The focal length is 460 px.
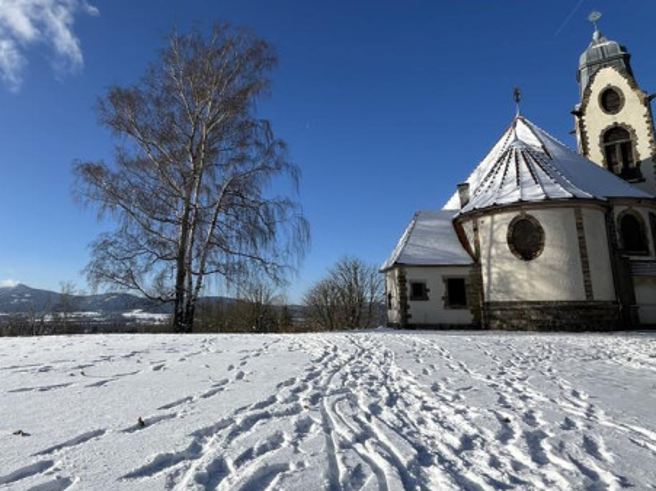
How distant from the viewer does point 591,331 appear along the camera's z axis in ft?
61.8

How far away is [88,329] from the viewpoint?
1972cm

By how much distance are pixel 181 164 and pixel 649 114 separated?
25413mm

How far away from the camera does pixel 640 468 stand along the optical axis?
3.38m

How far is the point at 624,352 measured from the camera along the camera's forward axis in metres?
11.4

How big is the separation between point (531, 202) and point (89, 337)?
16903mm

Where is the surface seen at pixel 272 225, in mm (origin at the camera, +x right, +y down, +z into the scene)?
(-1853, -636, 14531)

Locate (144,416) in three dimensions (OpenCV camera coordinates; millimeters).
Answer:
(-1469, 1360, 3487)

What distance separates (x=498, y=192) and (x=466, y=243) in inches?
103

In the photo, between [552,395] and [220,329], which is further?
[220,329]

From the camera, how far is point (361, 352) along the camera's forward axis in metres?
9.25

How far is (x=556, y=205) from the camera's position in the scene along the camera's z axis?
19652 mm

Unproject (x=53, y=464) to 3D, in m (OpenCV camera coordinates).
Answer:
(-1.51, 1.20, 2.33)

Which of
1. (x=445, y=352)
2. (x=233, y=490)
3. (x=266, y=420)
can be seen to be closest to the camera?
(x=233, y=490)

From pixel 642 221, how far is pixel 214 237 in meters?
19.6

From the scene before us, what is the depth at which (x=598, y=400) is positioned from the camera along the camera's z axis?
568cm

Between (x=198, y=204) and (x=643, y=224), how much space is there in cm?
2010

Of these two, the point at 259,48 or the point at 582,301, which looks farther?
the point at 582,301

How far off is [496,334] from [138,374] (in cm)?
1326

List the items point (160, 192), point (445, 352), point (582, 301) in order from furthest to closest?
1. point (582, 301)
2. point (160, 192)
3. point (445, 352)

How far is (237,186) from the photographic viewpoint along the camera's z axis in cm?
1417

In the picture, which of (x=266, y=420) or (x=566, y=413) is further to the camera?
(x=566, y=413)

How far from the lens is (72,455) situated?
8.14 feet
